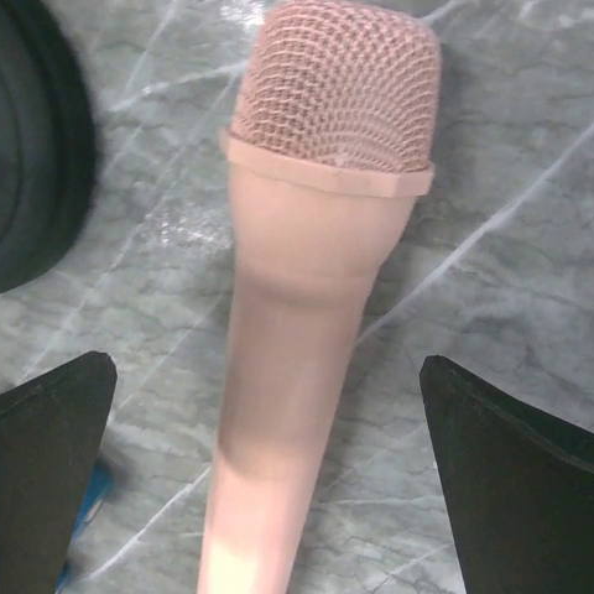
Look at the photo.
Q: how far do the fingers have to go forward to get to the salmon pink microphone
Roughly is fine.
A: Roughly 1 cm
